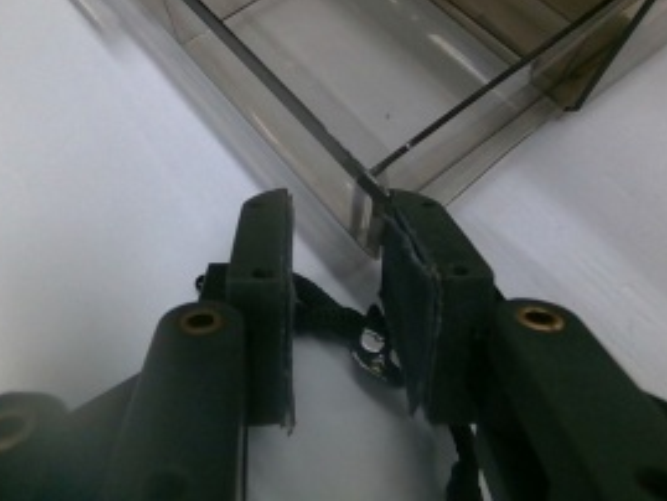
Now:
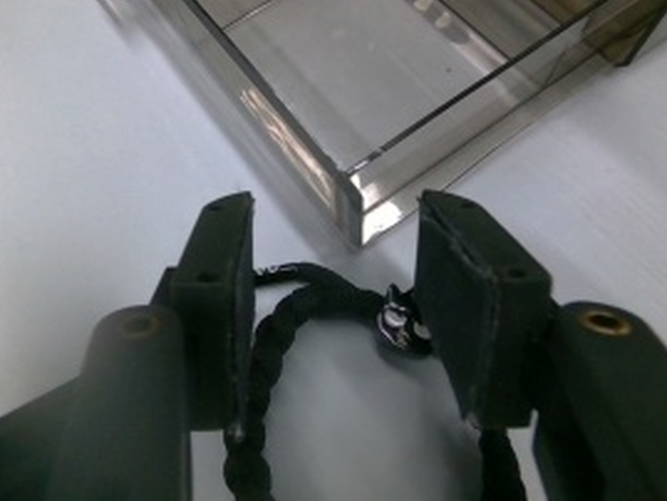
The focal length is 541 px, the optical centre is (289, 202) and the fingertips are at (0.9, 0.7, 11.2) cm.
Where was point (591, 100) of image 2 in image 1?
[539, 150]
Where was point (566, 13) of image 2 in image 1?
[527, 46]
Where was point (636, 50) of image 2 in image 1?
[587, 92]
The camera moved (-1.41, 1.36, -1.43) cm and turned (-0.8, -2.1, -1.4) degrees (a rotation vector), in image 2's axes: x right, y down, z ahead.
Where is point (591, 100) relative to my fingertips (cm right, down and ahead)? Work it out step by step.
Match in image 1: (539, 150)
Lens distortion: small
With the camera's turn undone = (539, 150) rotated by (0.8, 2.1, 1.4) degrees = (565, 148)
Shift in y = 148 − 100 = 48 px
Pixels from centre = 148 − 202 = -54 px
Depth = (focal length × move down − pixels from centre × move ahead) ÷ shift = (541 × 1.36 − (-54) × (-1.43)) ÷ 48 = (735.76 − 77.22) ÷ 48 = 658.54 ÷ 48 = 13.7 cm
Right of the camera = (x − centre x) × depth ÷ focal length = (591 − 289) × 13.7 ÷ 541 = 7.6 cm
Down from the camera = (y − centre y) × depth ÷ focal length = (100 − 202) × 13.7 ÷ 541 = -2.6 cm
From the fingertips = (right, down, depth) − fingertips = (7.6, -2.6, 13.7) − (0.9, 0.7, 11.2) = (6.7, -3.3, 2.5) cm
Is that point where the fingertips would close? no
